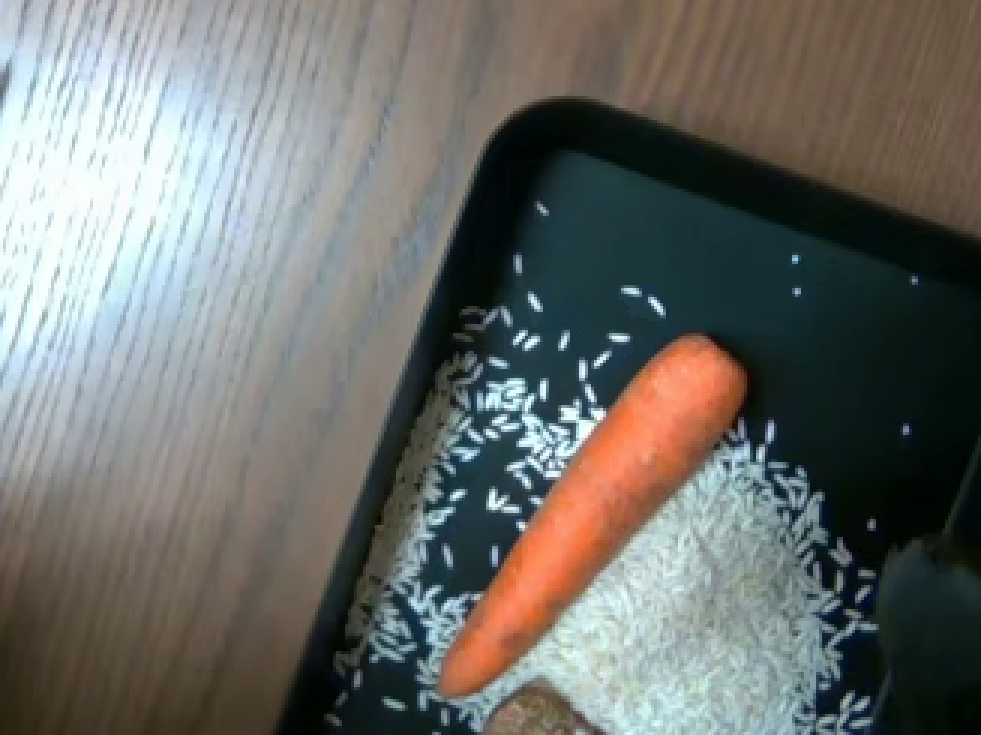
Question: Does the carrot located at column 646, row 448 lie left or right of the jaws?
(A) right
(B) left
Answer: A

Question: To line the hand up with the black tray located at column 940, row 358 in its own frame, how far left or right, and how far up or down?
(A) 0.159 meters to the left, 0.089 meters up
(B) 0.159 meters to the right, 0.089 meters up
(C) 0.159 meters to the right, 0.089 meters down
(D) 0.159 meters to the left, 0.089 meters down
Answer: C

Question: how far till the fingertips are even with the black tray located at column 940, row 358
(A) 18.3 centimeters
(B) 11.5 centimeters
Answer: A

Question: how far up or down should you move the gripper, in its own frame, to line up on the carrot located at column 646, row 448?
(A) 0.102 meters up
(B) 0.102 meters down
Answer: B

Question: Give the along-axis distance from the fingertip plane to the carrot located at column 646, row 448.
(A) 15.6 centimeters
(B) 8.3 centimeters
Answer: A

